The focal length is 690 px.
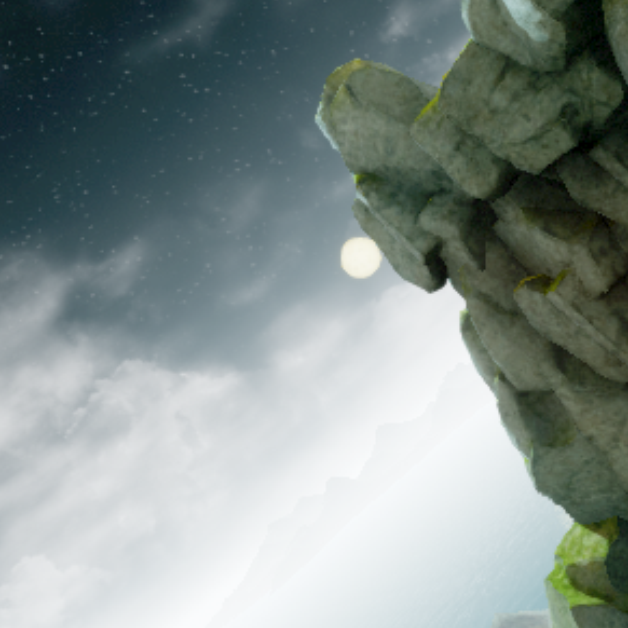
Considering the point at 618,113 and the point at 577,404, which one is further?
the point at 577,404

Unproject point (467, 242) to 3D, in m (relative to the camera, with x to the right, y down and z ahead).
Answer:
(3.90, -1.68, 17.18)

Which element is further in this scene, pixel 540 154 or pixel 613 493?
pixel 613 493

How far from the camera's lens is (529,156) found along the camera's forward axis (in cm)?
1364

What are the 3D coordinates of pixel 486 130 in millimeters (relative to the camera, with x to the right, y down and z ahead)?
(3487, -3523, 13865)

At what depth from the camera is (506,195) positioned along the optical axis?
15.8 m

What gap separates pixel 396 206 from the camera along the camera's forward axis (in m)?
18.0

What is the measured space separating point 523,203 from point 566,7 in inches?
211

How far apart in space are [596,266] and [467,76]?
15.6 feet

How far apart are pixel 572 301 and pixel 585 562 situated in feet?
24.4

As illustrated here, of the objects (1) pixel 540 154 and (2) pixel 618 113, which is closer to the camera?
(2) pixel 618 113

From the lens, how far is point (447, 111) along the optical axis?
14052mm

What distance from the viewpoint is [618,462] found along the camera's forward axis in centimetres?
1628

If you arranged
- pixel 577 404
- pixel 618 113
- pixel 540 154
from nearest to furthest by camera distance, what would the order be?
pixel 618 113 → pixel 540 154 → pixel 577 404

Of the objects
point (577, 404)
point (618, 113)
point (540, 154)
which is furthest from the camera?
point (577, 404)

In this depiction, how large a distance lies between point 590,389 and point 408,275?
5685 millimetres

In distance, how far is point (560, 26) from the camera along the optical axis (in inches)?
429

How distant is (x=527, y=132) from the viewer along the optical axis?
13.3 meters

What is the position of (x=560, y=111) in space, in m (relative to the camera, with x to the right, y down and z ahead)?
(4.57, -3.63, 12.82)

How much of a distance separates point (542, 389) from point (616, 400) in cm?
182

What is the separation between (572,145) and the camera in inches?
513

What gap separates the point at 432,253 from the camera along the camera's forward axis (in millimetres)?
17870

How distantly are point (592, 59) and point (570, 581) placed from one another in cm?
1286
